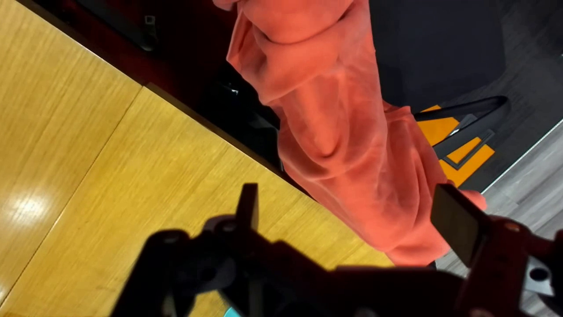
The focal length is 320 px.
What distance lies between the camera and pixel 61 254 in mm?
591

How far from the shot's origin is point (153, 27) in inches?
42.09

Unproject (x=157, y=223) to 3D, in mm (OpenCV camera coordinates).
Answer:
(-223, 112, 568)

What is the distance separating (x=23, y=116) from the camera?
1.534 feet

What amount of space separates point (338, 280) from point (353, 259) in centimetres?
59.9

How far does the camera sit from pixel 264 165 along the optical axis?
1.738 feet

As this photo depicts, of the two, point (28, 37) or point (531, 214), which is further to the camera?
point (531, 214)

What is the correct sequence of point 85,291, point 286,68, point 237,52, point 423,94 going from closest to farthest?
point 286,68
point 237,52
point 85,291
point 423,94

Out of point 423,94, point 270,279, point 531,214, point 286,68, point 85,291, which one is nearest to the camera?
point 270,279

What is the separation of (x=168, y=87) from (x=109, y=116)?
30.96 inches

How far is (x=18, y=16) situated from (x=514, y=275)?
55.3 centimetres

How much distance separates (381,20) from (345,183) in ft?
1.679

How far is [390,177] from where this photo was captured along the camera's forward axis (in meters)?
0.430

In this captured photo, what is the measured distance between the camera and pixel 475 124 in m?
0.693

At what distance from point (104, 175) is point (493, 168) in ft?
5.321

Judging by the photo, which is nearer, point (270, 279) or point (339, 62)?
point (270, 279)

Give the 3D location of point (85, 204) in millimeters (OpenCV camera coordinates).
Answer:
(-333, 75, 542)

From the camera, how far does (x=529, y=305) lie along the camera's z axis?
2.147 m

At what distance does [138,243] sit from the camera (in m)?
0.586

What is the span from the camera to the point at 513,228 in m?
0.114

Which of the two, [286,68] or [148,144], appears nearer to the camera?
[286,68]

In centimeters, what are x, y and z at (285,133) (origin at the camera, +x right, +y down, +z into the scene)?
(0.2, -3.8, 47.9)

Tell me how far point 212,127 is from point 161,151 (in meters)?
0.088
